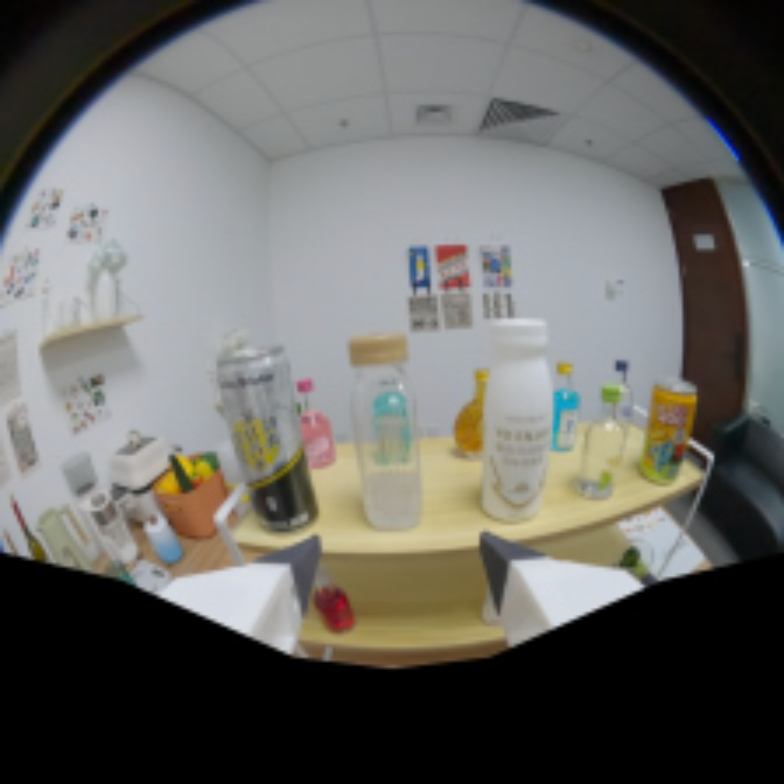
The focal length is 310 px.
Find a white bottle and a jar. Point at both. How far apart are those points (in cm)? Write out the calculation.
White bottle: pixel (519, 397), depth ≈ 18.5 cm
Jar: pixel (383, 397), depth ≈ 19.2 cm
Difference in the image plane ≈ 8.7 cm
Depth difference = 19.2 - 18.5 = 0.7 cm
Total distance = sqrt(difference in the image plane^2 + depth difference^2) = sqrt(8.7^2 + 0.7^2) = 8.7 cm
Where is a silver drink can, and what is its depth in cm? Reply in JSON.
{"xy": [257, 393], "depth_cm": 18.6}
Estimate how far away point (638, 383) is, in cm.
195.0
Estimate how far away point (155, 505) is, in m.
0.591
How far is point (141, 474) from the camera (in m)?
0.582
